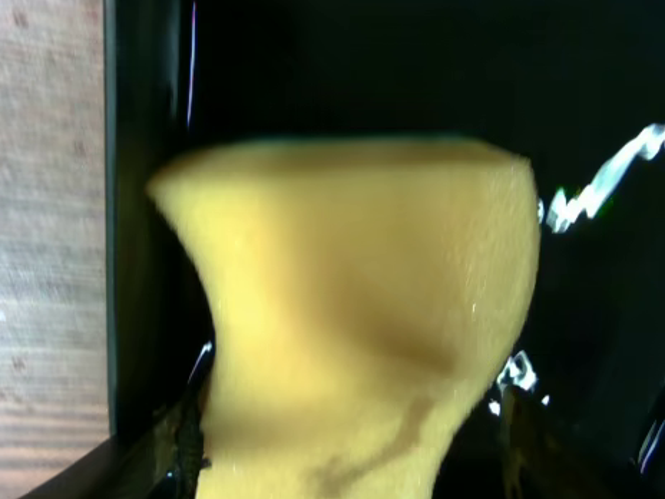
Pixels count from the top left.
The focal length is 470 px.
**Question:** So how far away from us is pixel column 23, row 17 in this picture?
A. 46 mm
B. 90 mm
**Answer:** B. 90 mm

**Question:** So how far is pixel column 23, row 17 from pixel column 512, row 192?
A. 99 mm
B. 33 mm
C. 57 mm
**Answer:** A. 99 mm

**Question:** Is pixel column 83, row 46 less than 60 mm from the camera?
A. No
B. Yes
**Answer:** A. No

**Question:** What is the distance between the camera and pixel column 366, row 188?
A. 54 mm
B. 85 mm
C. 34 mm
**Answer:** B. 85 mm

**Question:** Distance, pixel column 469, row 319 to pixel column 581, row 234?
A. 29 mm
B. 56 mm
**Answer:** B. 56 mm

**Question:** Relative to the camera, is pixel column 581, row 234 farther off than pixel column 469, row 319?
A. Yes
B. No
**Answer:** A. Yes

